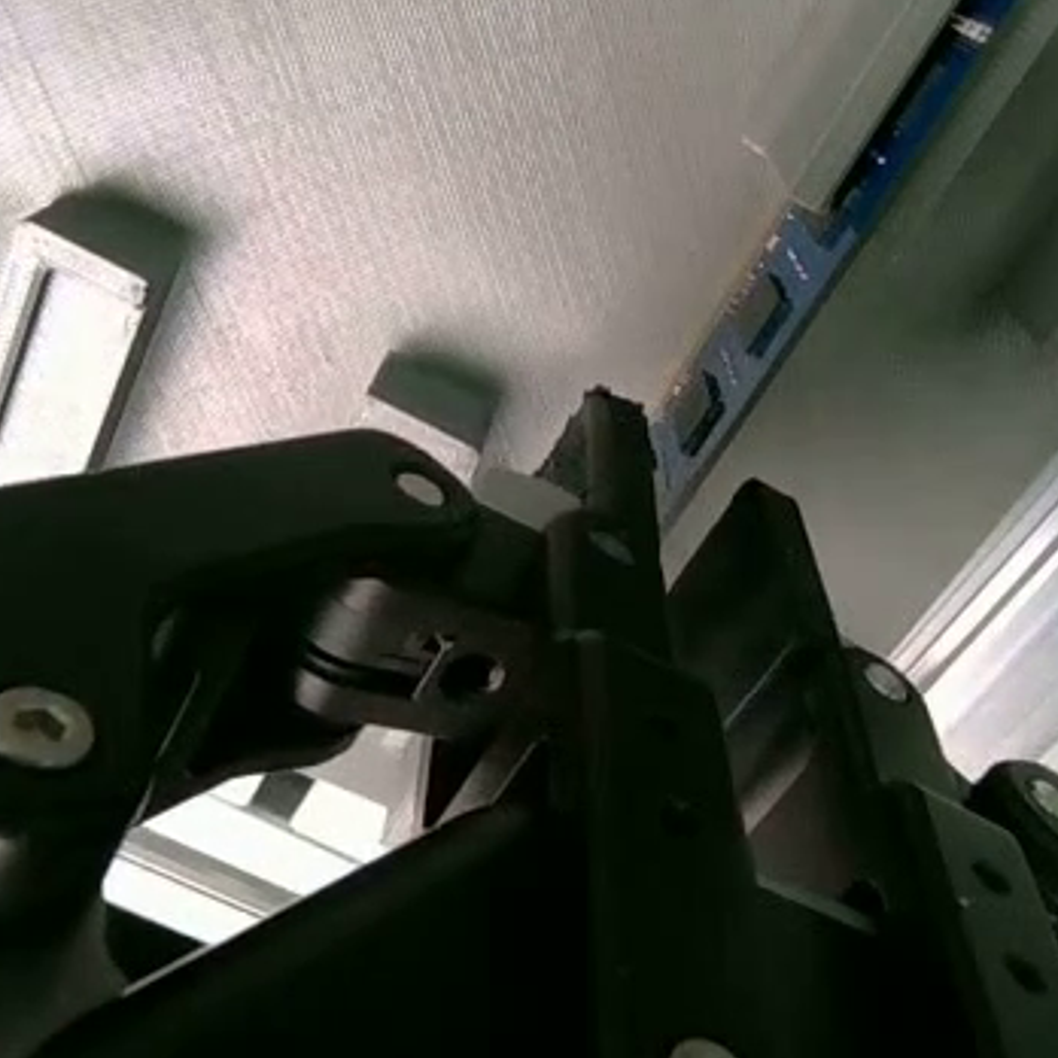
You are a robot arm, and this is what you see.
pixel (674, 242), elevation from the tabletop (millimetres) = 0
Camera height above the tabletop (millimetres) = 159
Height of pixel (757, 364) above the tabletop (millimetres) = 21
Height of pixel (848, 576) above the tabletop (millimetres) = 0
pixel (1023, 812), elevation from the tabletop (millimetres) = 69
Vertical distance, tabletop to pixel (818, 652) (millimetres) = 52
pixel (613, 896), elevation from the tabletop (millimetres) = 105
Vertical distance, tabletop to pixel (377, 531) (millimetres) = 67
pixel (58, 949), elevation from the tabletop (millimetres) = 111
